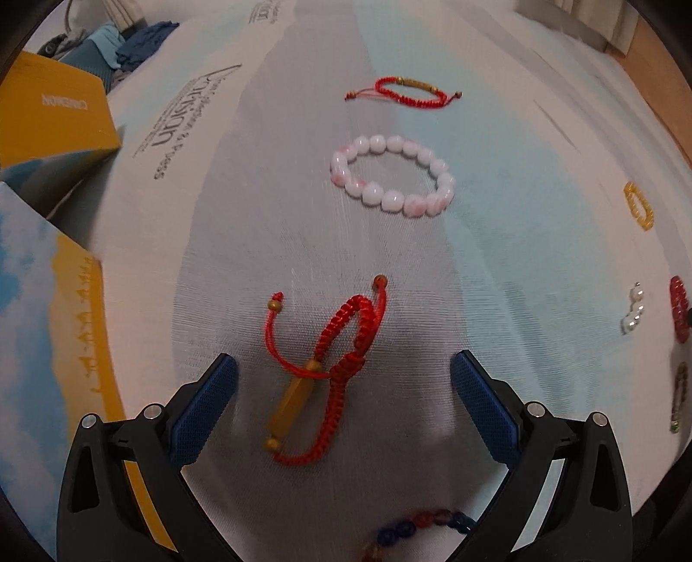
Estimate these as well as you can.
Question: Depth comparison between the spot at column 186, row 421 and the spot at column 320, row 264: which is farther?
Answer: spot at column 320, row 264

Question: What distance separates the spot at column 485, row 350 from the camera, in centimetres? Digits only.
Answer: 11.0

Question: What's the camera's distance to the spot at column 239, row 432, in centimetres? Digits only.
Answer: 10.1

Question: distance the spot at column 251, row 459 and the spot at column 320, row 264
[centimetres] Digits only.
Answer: 10.0

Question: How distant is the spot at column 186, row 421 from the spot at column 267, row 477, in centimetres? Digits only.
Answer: 5.7

